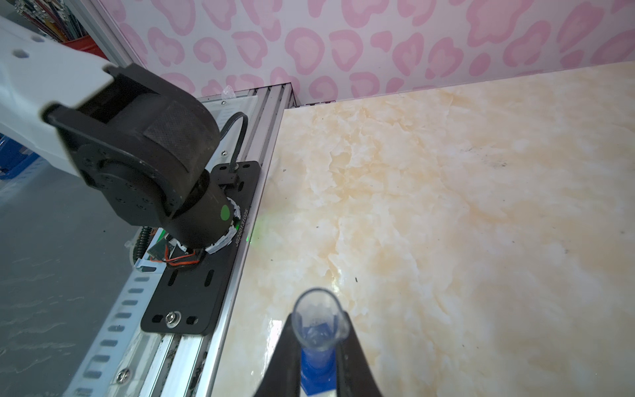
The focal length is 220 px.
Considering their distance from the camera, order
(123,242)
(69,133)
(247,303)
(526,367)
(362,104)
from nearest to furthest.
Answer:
(69,133), (526,367), (247,303), (123,242), (362,104)

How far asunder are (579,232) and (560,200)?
0.033m

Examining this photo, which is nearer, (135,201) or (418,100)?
(135,201)

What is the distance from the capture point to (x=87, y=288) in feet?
0.787

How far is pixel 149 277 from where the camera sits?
0.771 ft

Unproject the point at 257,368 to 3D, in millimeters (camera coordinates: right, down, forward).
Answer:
(-45, 124, 173)

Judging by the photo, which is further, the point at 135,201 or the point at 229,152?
the point at 229,152

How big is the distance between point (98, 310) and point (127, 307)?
0.107 ft

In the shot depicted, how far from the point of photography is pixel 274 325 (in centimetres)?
18.9

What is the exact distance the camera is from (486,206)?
0.717 ft

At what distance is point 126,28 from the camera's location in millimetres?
399

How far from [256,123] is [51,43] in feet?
0.827

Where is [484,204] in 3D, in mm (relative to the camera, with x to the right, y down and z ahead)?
(168, 5, 220)

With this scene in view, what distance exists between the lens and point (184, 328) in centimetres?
19.1

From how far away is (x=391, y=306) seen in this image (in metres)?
0.182

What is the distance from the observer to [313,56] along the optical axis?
1.350 ft

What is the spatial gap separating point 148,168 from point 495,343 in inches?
10.02

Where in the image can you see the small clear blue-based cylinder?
(318, 343)
